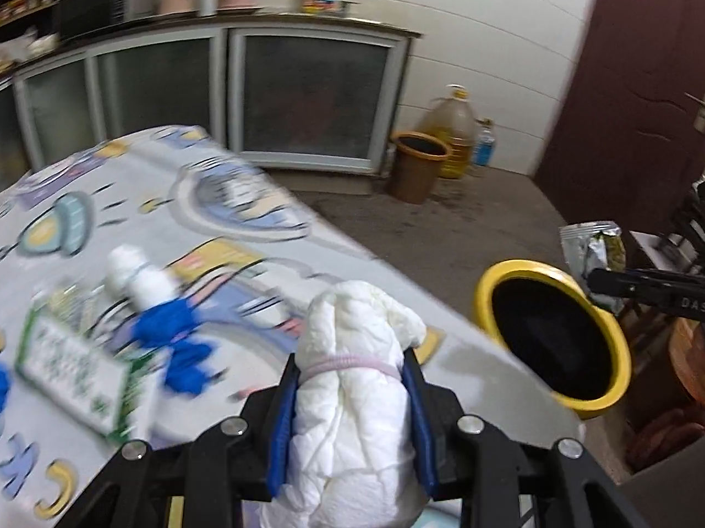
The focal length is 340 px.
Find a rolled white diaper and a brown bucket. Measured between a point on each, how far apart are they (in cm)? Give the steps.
Rolled white diaper: at (351, 433), depth: about 8.1 cm
Brown bucket: at (414, 164), depth: about 134.5 cm
Offset across the image: about 58.7 cm
Depth offset = 134.5 - 8.1 = 126.4 cm
Distance = sqrt(offset across the image^2 + depth offset^2) = sqrt(58.7^2 + 126.4^2) = 139.4 cm
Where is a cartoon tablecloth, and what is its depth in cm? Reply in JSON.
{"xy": [76, 246], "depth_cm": 31.1}
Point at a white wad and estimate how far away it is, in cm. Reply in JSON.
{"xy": [136, 274], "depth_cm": 26.0}
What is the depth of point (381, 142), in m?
1.273
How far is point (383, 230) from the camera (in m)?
1.315
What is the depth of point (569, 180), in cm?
164.4
